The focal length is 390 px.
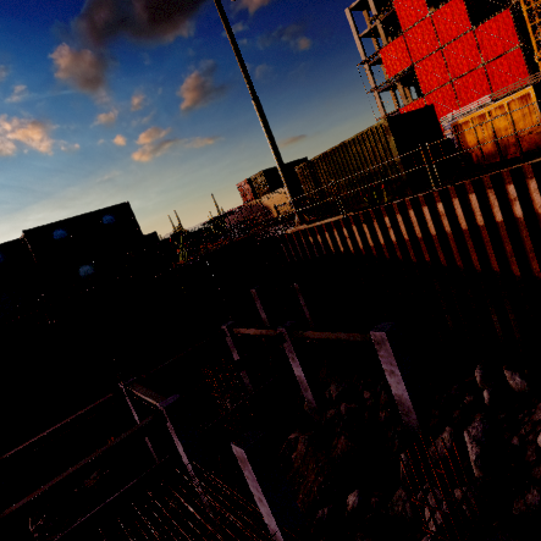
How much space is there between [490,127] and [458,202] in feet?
8.09

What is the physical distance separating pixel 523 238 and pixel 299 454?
10734 mm

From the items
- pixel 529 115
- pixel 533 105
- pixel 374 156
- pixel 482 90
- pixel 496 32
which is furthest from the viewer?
pixel 482 90

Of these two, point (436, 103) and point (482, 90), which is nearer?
point (482, 90)

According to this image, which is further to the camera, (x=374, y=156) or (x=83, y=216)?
(x=83, y=216)

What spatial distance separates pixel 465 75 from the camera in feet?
137

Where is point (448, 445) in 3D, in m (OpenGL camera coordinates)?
(4.82, -4.66, -10.26)

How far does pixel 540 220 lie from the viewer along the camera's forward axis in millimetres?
8803

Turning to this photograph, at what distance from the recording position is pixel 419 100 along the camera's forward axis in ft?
156

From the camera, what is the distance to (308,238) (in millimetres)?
16009

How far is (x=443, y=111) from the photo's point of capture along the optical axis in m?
45.5

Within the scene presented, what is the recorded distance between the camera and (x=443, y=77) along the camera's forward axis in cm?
4391

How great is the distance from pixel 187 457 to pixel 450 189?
11.3 metres

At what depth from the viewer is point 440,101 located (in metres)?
45.4

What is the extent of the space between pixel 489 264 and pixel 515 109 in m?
4.11

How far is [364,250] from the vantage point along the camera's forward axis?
44.8 ft

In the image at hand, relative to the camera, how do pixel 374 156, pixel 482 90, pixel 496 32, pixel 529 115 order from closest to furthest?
pixel 529 115
pixel 374 156
pixel 496 32
pixel 482 90

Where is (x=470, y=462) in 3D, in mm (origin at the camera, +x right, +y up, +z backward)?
(5248, -4973, -9929)

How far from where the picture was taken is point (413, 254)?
12057mm

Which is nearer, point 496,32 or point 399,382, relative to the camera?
point 399,382

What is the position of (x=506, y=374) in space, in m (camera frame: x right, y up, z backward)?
(6.52, -2.85, -10.27)

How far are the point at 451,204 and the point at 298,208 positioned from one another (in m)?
7.40

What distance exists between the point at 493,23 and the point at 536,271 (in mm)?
42263
